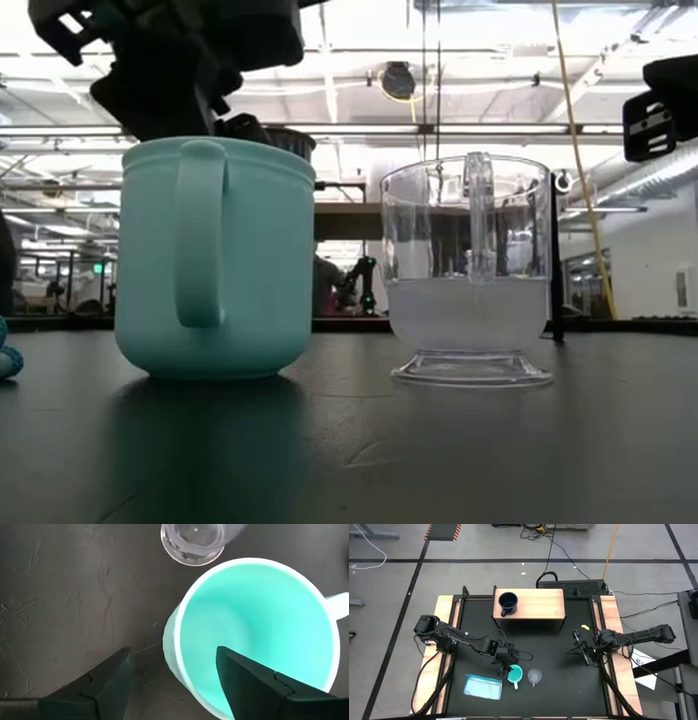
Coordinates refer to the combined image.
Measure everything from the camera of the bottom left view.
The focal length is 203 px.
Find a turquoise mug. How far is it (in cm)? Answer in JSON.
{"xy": [255, 638], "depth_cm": 16.9}
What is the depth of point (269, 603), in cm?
14.0
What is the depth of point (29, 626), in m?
0.184
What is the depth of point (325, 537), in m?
0.224
